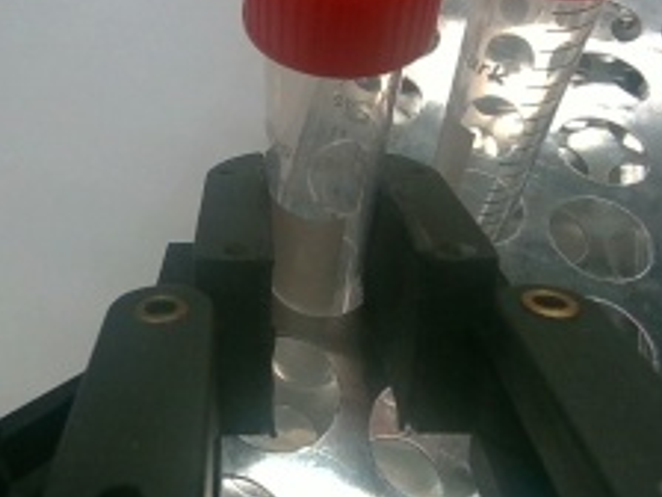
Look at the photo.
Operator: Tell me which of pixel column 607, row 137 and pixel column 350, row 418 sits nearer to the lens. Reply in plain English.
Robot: I'd say pixel column 350, row 418.
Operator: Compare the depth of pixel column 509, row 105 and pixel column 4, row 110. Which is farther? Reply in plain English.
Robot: It would be pixel column 4, row 110.
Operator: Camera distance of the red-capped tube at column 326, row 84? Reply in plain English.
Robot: I'd say 6.8 cm.
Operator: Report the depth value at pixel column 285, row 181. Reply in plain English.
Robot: Its depth is about 8.2 cm.
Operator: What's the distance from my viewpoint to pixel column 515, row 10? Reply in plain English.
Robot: About 8.2 cm.
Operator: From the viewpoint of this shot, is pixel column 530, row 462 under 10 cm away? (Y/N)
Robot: Y
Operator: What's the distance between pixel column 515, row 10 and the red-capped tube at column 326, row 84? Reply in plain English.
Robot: Looks like 3.0 cm.
